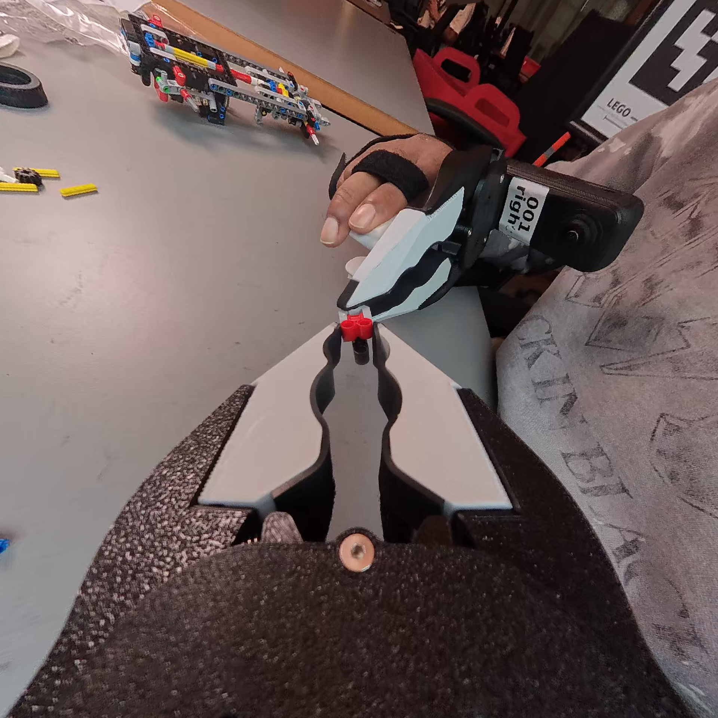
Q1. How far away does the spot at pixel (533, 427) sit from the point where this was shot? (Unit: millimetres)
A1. Approx. 230 millimeters

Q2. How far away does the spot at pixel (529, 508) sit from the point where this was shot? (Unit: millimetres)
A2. Approx. 63 millimeters

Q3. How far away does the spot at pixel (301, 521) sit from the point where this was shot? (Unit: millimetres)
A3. Approx. 165 millimeters

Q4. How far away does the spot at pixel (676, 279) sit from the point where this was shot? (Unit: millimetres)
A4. Approx. 193 millimeters

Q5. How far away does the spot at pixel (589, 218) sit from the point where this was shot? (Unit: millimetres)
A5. Approx. 178 millimeters

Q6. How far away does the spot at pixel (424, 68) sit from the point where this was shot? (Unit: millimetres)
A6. Approx. 898 millimeters

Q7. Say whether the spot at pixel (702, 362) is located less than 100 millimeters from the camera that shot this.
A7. No

